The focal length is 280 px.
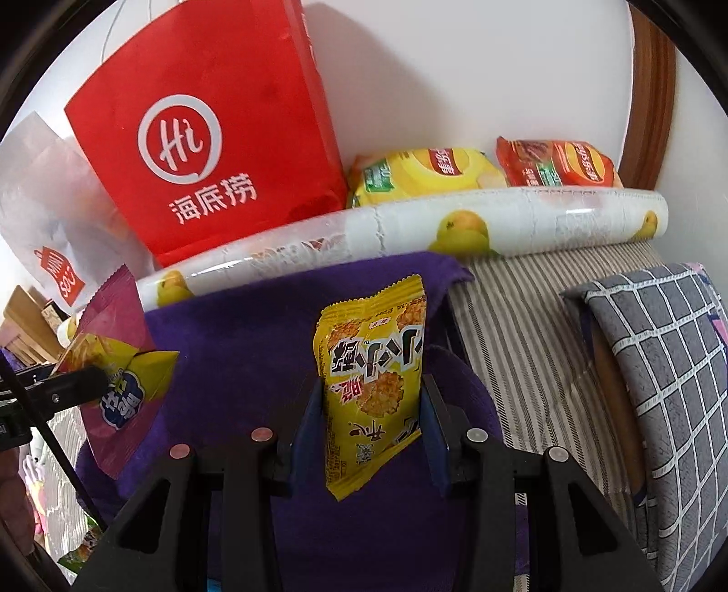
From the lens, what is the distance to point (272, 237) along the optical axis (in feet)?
0.65

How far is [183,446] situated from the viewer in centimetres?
6.4

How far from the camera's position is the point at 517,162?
253 mm

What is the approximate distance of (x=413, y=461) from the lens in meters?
0.14

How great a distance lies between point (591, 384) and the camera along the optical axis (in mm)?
148

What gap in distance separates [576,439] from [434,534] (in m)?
0.11

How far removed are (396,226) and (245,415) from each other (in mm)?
172

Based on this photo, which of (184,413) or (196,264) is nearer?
(184,413)

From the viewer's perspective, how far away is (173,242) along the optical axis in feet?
0.78

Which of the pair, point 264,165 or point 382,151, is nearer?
point 264,165

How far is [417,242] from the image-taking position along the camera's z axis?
0.20 m

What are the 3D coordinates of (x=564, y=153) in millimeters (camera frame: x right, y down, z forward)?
(233, -187, 236)

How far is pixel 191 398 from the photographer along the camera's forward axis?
18.7 cm

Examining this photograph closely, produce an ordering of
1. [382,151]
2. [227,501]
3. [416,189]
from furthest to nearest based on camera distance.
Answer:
[382,151] > [416,189] > [227,501]

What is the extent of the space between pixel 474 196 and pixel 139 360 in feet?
0.85

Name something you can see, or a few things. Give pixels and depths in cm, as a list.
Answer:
- yellow packet (373, 378): 10.2 cm

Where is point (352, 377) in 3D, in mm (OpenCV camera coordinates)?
(-6, 25, 103)

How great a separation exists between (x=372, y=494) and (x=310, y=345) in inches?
4.34
